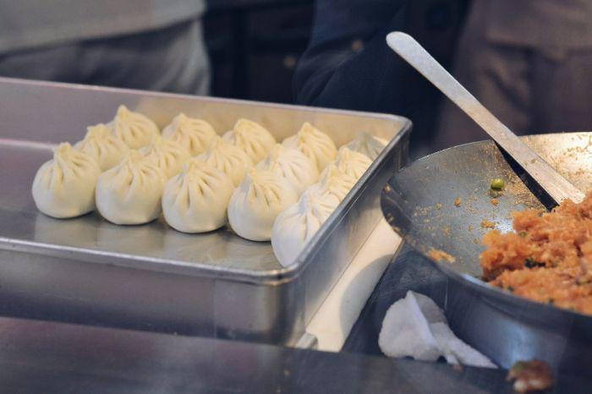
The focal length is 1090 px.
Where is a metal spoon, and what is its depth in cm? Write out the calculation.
Location: (483, 117)
Endpoints: (390, 33), (576, 202)
Size in pixels = √((576 - 390)² + (202 - 33)²) = 251 px
Actual size ≈ 20.5 cm
Depth = focal length × actual size / size in pixels = 1090 × 20.5 / 251 = 89.0 cm
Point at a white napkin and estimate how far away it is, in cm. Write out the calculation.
Location: (424, 334)
Endpoints: (385, 315), (496, 367)
Size in pixels = √((496 - 385)² + (367 - 315)²) = 123 px
Actual size ≈ 8.4 cm
Depth = focal length × actual size / size in pixels = 1090 × 8.4 / 123 = 74.4 cm
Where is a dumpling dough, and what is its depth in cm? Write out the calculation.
Location: (300, 225)
Endpoints: (276, 256), (326, 194)
Size in pixels = √((326 - 276)² + (256 - 194)²) = 80 px
Actual size ≈ 6.5 cm
Depth = focal length × actual size / size in pixels = 1090 × 6.5 / 80 = 88.6 cm
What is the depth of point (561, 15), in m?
1.183
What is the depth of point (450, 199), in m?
0.837
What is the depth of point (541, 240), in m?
0.785
